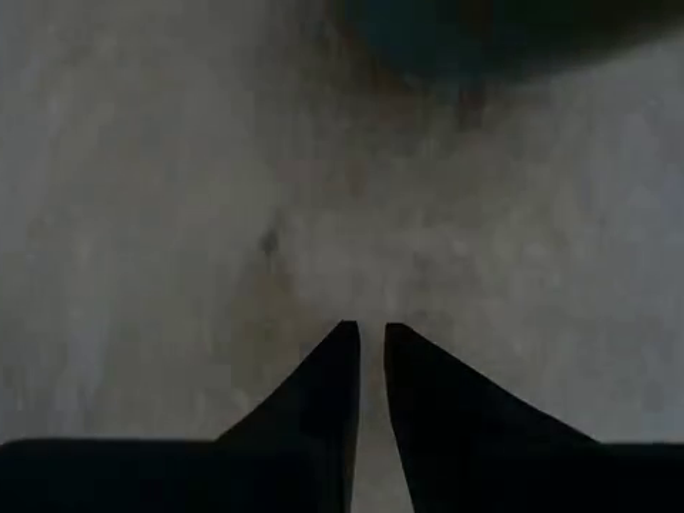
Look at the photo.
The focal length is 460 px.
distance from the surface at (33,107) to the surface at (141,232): 4.0 cm
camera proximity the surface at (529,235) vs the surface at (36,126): the surface at (36,126)
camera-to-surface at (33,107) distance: 10.8 cm
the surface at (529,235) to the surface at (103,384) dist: 11.7 cm
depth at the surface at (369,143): 12.3 cm
